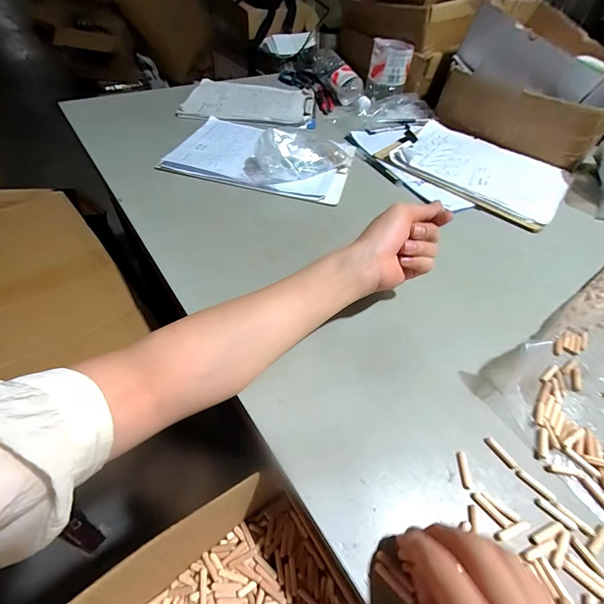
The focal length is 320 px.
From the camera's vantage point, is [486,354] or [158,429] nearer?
[158,429]

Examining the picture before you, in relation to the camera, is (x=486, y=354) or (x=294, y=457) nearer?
(x=294, y=457)

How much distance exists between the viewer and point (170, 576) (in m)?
0.32

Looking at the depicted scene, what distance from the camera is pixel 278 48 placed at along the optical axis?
105.2 cm

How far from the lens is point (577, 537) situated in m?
0.25

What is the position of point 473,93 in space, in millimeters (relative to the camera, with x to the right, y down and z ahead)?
(352, -427, 650)

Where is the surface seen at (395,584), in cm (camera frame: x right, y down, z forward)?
(6.7, 20.0, 22.5)

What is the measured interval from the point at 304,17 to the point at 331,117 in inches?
22.41

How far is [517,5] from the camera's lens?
0.65 m

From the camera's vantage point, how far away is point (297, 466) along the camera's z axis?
27.1 cm

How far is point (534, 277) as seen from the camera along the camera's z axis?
1.451 ft

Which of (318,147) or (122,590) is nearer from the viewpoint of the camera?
(122,590)

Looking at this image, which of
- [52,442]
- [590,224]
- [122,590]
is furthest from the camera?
[590,224]

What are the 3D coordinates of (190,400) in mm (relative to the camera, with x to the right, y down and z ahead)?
(-96, 85, 273)

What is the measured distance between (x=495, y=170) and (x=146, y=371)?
2.228 ft

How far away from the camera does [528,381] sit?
33.8 centimetres

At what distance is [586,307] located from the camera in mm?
409

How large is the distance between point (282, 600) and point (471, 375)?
28.6 centimetres

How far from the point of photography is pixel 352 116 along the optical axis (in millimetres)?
725

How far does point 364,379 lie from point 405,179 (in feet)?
1.35

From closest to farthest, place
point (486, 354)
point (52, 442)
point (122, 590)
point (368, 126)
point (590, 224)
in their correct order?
point (52, 442)
point (122, 590)
point (486, 354)
point (590, 224)
point (368, 126)

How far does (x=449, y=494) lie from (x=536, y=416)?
4.92 inches

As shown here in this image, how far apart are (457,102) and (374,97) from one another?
184 millimetres
